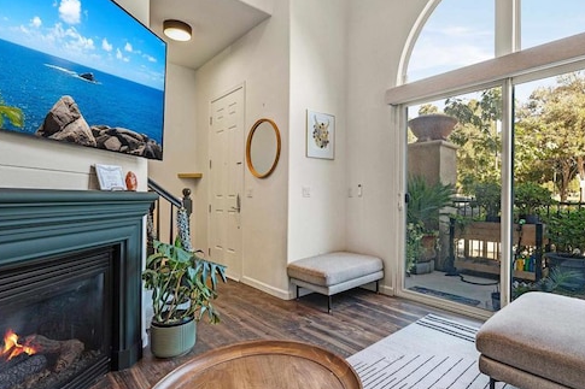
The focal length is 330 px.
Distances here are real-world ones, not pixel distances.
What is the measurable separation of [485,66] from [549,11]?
58 cm

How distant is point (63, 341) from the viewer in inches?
75.8

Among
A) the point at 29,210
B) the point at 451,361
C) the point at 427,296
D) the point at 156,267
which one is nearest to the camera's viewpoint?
the point at 29,210

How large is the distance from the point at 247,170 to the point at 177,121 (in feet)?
6.00

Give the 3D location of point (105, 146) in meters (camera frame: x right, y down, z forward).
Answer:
(-1.10, -0.29, 2.14)

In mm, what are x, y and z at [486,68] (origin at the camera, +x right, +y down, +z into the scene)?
(1620, -1051, 2606)

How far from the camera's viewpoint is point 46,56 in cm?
179

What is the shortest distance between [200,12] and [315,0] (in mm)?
1209

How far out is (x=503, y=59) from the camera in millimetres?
2509

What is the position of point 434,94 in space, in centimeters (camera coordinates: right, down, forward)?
(135, -94, 301)

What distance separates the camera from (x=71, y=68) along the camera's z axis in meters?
1.92

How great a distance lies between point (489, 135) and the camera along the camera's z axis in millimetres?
2710

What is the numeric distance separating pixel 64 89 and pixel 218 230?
9.66 ft

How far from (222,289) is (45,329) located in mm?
2044

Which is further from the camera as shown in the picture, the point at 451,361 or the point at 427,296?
the point at 427,296

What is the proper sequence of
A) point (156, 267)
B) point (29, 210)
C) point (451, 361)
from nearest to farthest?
1. point (29, 210)
2. point (451, 361)
3. point (156, 267)

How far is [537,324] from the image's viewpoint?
1527 millimetres

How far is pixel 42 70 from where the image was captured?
70.0 inches

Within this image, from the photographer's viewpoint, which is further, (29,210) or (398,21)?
(398,21)

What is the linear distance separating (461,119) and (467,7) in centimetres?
104

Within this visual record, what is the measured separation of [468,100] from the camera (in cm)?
285

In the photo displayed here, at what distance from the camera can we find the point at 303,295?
3433mm

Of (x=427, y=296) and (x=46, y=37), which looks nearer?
(x=46, y=37)
